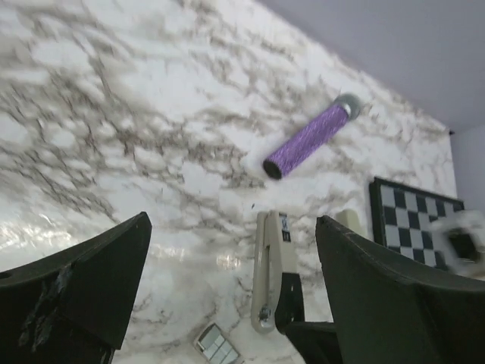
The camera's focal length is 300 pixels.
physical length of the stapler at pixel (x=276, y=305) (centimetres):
14
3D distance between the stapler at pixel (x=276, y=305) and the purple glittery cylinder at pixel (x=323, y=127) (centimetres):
28
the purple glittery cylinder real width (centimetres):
4
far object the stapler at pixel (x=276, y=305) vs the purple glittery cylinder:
purple glittery cylinder
